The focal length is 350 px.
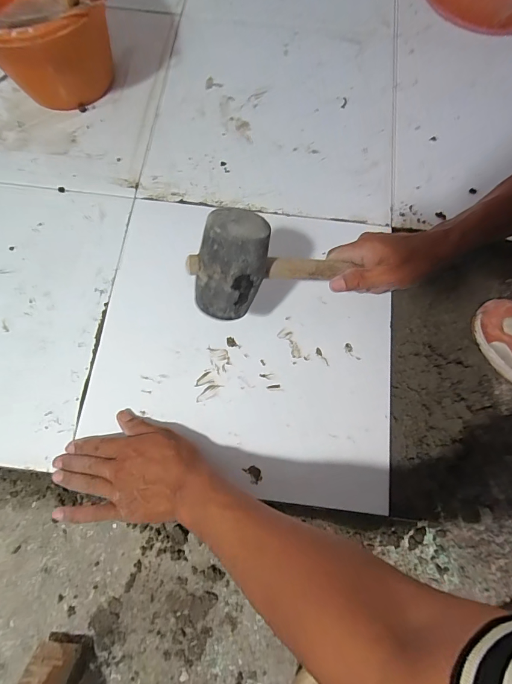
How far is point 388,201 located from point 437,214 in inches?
3.06

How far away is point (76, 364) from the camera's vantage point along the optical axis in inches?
19.03

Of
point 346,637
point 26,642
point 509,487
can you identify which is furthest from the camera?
point 509,487

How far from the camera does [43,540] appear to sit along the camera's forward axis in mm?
477

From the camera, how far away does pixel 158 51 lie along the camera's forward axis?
2.073ft

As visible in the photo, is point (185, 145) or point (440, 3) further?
point (440, 3)

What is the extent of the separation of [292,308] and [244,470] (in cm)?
22.4

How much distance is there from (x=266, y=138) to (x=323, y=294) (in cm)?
29.0

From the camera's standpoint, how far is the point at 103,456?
1.408ft

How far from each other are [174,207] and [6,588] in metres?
0.555

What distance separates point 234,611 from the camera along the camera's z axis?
47.8cm

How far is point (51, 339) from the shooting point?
1.610 feet

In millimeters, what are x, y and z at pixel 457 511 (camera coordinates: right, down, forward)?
(280, 232, 513)

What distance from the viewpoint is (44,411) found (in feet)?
1.547

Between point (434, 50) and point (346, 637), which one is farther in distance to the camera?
point (434, 50)

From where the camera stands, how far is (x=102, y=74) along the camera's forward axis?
537 mm

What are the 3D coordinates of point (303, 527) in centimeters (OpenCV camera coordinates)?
(4.0, 15.3, 30.7)

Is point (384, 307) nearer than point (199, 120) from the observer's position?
Yes

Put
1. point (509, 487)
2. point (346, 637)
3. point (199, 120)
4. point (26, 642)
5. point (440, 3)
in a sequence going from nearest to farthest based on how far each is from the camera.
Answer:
point (346, 637) → point (26, 642) → point (509, 487) → point (199, 120) → point (440, 3)

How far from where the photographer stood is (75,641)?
1.484 ft

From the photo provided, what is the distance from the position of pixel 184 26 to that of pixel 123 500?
828 mm

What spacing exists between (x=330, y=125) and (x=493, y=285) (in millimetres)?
377

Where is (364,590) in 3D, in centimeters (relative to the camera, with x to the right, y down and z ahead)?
(7.2, 16.3, 24.8)
